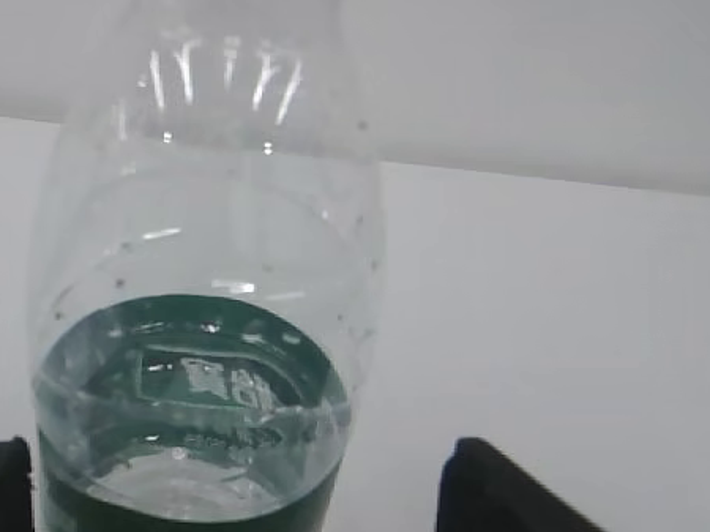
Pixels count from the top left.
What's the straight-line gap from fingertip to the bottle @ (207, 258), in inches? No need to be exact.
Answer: 8 inches
